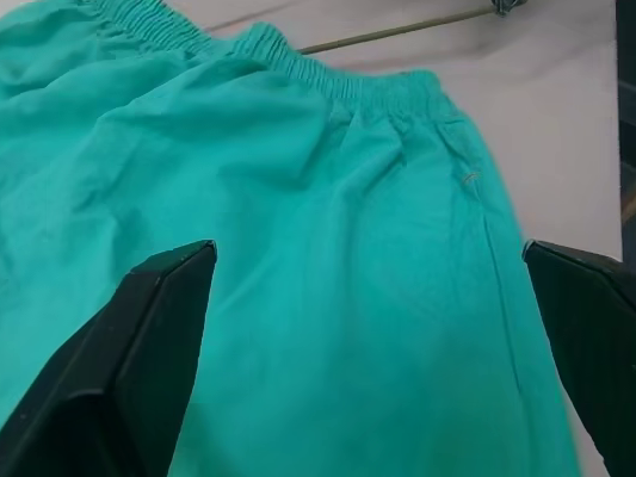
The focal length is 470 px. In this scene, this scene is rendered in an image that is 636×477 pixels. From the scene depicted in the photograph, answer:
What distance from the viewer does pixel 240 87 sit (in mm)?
234

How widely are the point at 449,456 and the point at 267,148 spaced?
0.485 feet

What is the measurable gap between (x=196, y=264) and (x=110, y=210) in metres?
0.122

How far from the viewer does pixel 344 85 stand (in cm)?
25.6

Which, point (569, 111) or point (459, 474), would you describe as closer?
point (459, 474)

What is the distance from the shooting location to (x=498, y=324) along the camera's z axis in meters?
0.177

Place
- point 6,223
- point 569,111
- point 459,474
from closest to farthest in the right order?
point 459,474, point 6,223, point 569,111

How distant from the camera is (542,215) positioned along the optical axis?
8.70 inches

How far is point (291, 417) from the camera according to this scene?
156 millimetres

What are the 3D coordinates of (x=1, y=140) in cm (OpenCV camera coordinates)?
(-15.3, -4.8, 22.7)

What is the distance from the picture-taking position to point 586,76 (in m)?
0.290

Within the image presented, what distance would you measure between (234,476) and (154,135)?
0.148 meters

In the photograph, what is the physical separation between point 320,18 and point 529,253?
272 millimetres

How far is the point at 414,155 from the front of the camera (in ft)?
0.761

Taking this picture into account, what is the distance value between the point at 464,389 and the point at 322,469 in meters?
0.055

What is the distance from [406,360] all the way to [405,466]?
0.116 ft

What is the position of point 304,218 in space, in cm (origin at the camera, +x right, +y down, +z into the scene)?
(-0.6, -0.8, 20.5)

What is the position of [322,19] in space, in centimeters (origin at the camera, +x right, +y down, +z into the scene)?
(0.3, -15.2, 32.4)

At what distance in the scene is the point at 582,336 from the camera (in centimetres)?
8.4

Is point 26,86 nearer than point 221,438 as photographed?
No

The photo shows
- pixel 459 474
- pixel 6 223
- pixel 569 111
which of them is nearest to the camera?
pixel 459 474

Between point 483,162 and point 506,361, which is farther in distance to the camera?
point 483,162

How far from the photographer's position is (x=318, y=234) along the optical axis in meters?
0.199
